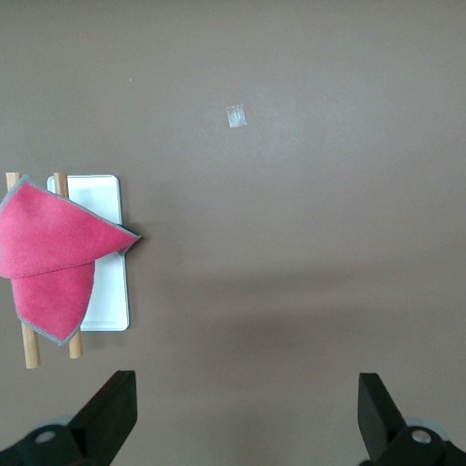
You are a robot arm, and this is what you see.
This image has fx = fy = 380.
**Question:** In the image from the wrist camera, what shift lines the gripper up on the cloth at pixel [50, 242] (millimeters)?
**Answer:** 255 mm left / 31 mm up

**Question:** lateral delta fingertips to the small pale scrap
Report lengths in millimeters.
**Answer:** 43 mm left

**Question:** Still short of the small pale scrap after the jaws advance 200 mm straight ahead? Yes or no?
**Answer:** yes

**Question:** How far must the jaws travel forward to reach the level of the cloth (millimeters)?
**Answer:** about 286 mm

